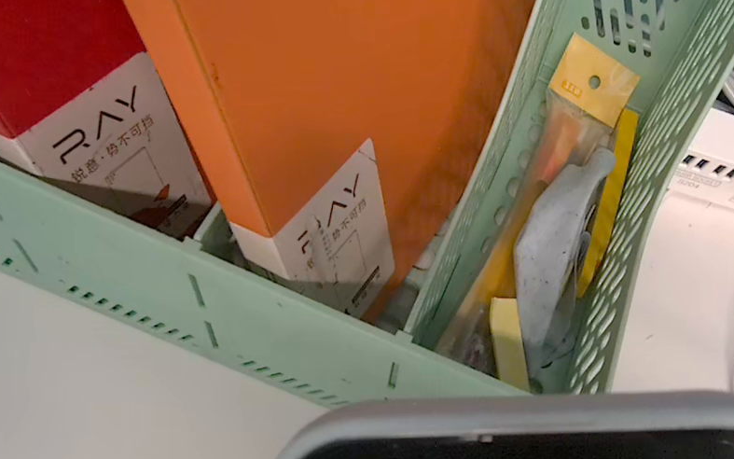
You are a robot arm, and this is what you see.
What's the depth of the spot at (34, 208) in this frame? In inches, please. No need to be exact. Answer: roughly 11 in
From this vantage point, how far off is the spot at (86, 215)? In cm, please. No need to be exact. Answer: roughly 26 cm
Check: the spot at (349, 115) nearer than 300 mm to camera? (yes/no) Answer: yes
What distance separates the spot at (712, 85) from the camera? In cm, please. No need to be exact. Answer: roughly 24 cm
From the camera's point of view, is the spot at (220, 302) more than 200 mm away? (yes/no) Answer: yes
